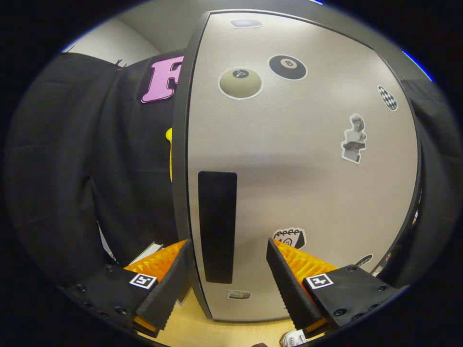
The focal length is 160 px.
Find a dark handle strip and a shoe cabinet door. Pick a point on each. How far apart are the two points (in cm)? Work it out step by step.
Dark handle strip: pixel (216, 226), depth ≈ 16.1 cm
Shoe cabinet door: pixel (307, 193), depth ≈ 15.2 cm
Gap in the image plane ≈ 10.4 cm
Depth gap = 16.1 - 15.2 = 0.9 cm
Total distance = sqrt(gap in the image plane^2 + depth gap^2) = sqrt(10.4^2 + 0.9^2) = 10.4 cm
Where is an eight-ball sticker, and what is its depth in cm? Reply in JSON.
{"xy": [288, 66], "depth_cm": 12.6}
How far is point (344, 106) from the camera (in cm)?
12.9
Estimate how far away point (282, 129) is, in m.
0.142
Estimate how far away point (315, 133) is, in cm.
14.0
